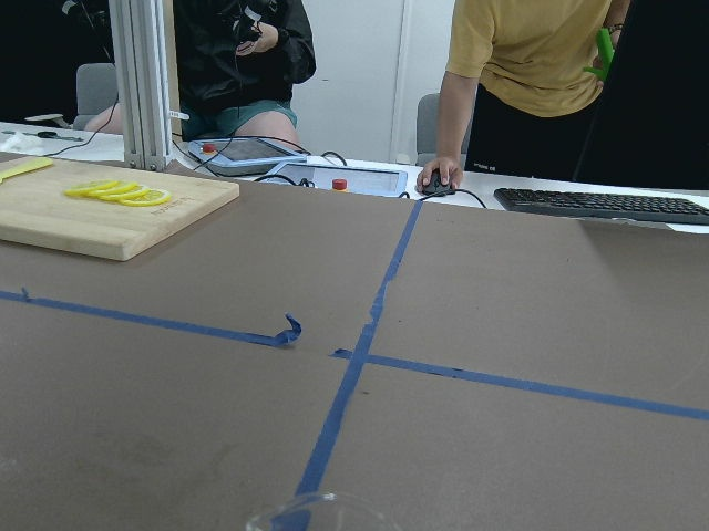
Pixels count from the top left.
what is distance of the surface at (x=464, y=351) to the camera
Roughly 0.371m.
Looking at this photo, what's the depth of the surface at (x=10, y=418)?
Roughly 0.279m.
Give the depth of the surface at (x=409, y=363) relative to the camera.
Roughly 0.353m.
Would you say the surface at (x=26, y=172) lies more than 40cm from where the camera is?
Yes.
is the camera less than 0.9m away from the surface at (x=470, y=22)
No.
